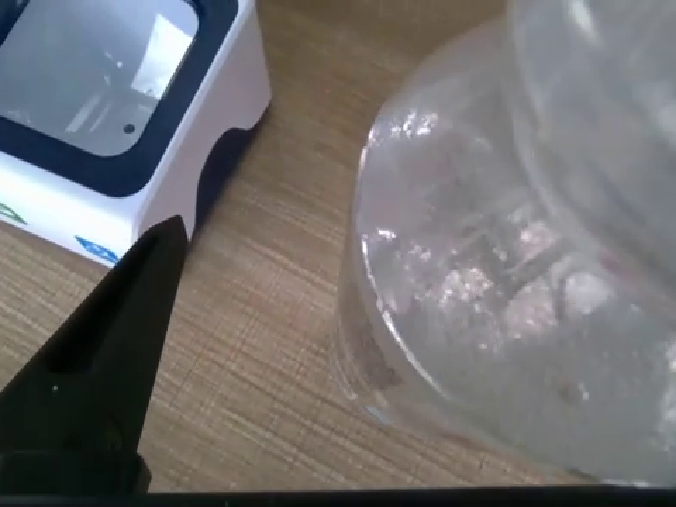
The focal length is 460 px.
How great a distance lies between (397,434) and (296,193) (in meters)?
0.116

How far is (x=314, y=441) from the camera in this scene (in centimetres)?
18.9

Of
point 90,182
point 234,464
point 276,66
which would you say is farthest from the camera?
point 276,66

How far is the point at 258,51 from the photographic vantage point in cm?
18.7

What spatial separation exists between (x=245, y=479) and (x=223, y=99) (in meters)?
0.149

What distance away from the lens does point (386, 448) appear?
190 millimetres

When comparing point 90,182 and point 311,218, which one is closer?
point 90,182

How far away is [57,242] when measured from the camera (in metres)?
0.197

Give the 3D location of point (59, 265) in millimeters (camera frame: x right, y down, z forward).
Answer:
(-126, 5, 204)

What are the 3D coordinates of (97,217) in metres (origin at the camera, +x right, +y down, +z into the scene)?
(-0.079, -0.012, 0.150)

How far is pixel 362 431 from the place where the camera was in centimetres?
19.1

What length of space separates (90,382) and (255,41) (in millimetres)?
149

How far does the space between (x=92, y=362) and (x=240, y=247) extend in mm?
134

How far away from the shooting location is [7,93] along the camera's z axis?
6.32 inches

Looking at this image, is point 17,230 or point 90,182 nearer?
point 90,182

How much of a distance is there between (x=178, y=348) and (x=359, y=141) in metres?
0.131

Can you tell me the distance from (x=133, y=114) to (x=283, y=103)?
91mm

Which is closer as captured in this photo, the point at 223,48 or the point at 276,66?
the point at 223,48

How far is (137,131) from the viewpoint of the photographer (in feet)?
0.514

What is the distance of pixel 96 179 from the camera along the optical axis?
151mm

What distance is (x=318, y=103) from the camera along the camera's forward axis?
0.237 metres

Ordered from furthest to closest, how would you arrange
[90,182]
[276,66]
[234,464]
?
[276,66], [234,464], [90,182]

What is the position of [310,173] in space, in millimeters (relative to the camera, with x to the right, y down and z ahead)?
(-13, -39, 224)
